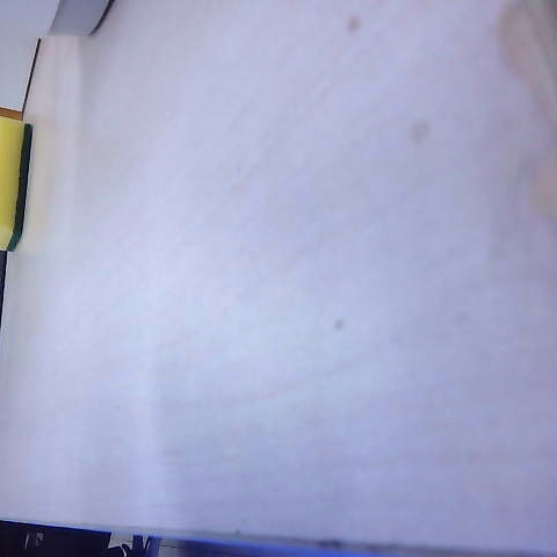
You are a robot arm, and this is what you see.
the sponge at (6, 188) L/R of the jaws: Left.
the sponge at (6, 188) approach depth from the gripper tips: 363mm.
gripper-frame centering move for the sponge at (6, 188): 174mm to the left, 92mm down.
